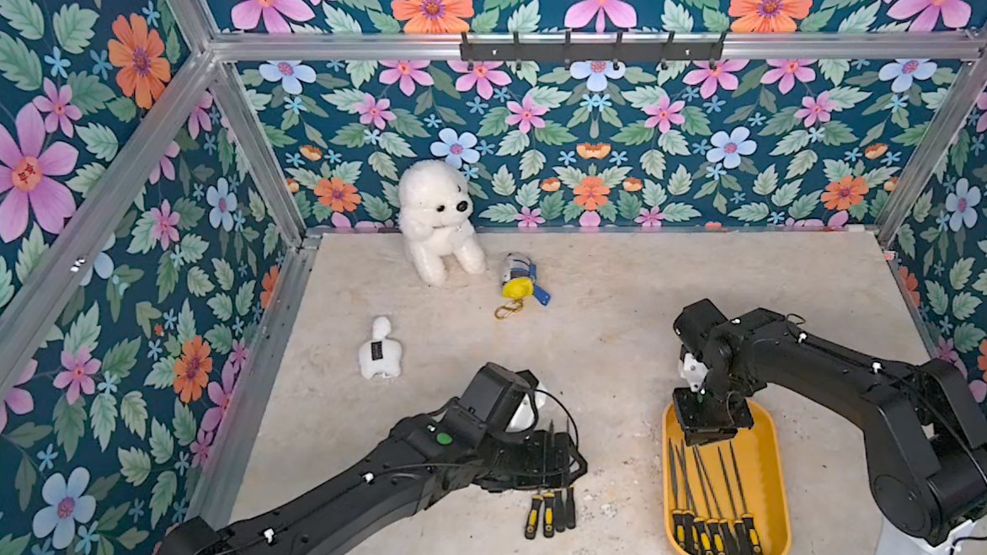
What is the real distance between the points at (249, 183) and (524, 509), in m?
0.759
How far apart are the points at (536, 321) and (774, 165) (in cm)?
53.5
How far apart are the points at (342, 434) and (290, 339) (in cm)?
22.3
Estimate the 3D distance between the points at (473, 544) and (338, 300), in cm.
51.4
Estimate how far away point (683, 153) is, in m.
1.135
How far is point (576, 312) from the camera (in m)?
1.109
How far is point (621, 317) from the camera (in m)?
1.110
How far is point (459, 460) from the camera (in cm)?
60.5
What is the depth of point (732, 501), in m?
0.886
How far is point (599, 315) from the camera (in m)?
1.112
